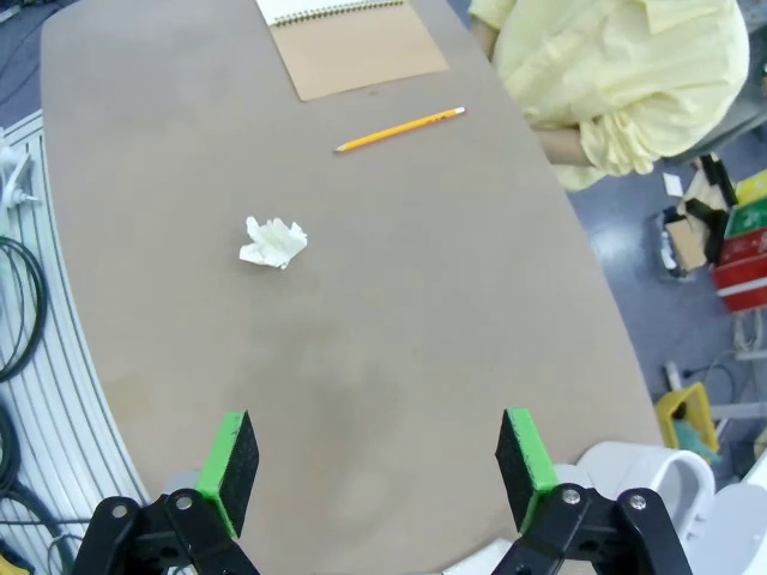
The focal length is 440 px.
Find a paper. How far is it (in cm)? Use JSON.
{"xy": [278, 242], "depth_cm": 41.0}
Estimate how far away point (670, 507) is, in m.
0.408
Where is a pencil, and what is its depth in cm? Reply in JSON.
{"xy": [453, 113], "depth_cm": 50.5}
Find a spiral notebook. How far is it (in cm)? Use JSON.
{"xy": [339, 47], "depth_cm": 49.4}
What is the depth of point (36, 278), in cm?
47.8
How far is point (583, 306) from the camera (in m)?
0.505
